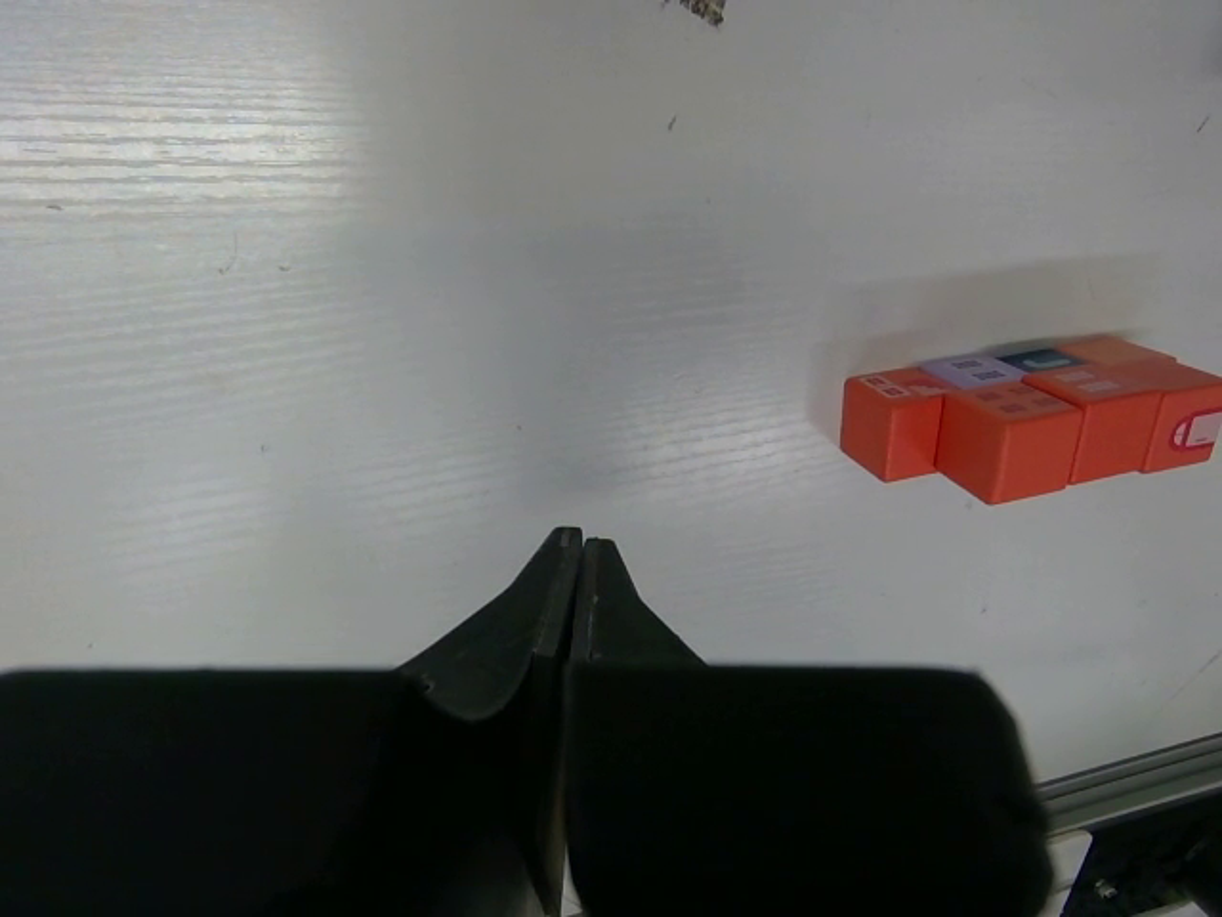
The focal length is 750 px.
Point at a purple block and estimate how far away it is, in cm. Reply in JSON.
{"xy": [974, 371], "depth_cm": 26.9}
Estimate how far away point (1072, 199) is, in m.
0.268
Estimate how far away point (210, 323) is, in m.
0.211
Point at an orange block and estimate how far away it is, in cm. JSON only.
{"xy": [1007, 440], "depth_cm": 22.9}
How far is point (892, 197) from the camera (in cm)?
24.9
